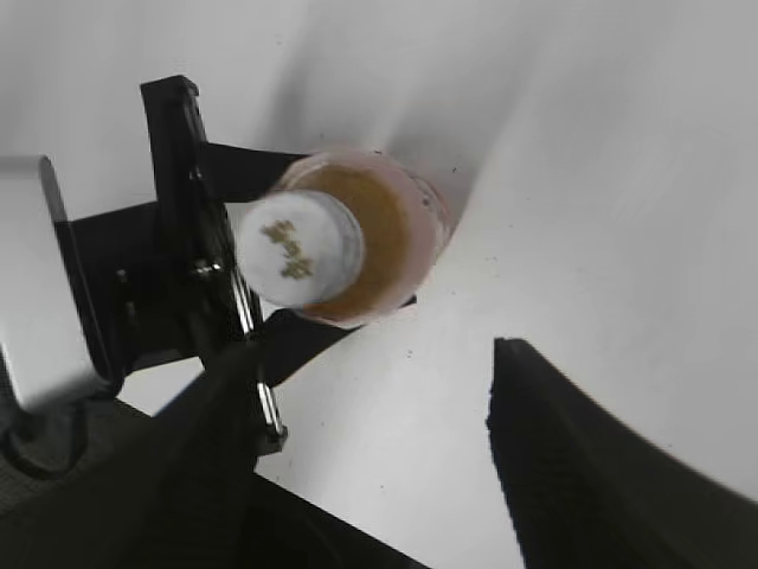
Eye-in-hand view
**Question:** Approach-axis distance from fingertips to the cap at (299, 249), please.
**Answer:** About 2.4 cm, forward only.

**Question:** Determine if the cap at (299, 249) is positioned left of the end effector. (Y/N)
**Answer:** Y

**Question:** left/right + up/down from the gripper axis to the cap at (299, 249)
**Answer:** Go 1.7 cm to the left and 2.0 cm up.

